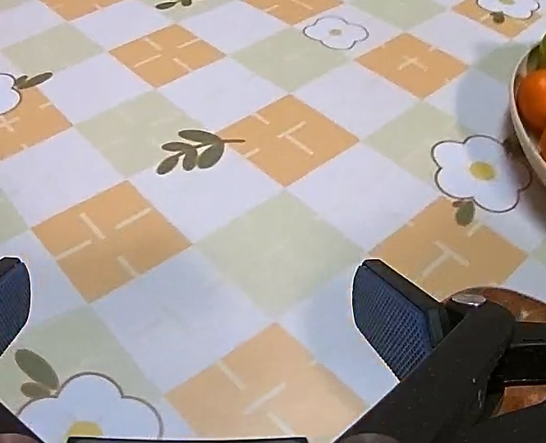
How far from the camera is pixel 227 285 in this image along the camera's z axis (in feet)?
0.871

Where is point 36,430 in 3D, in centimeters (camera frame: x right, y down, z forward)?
(-8.7, 8.3, 21.5)

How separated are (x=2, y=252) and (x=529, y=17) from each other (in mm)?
395

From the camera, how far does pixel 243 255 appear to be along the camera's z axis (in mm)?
276

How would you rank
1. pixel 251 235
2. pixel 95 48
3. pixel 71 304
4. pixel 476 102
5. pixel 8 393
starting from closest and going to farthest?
pixel 8 393
pixel 71 304
pixel 251 235
pixel 476 102
pixel 95 48

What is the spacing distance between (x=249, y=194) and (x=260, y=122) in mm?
55

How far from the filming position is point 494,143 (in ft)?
1.072

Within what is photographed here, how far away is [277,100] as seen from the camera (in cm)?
34.9

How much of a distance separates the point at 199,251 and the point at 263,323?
4.7 centimetres

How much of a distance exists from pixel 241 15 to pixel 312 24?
0.166ft

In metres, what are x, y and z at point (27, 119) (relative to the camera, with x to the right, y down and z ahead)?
(-0.141, -0.057, 0.331)

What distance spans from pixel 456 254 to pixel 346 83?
136 millimetres

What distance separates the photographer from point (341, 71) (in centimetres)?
36.8

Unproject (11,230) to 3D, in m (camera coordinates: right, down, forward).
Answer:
(-0.125, 0.007, 0.278)

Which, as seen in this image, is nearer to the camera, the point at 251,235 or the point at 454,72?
the point at 251,235

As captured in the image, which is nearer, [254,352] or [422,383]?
[422,383]

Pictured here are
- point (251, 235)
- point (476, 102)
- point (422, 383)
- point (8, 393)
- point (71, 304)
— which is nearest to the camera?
point (422, 383)

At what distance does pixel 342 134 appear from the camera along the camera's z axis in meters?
0.331

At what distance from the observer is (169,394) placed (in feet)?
0.755

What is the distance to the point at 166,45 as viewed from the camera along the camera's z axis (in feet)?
1.263

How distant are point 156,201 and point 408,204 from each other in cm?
12.3

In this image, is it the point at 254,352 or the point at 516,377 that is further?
the point at 254,352

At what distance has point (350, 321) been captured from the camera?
10.00 inches
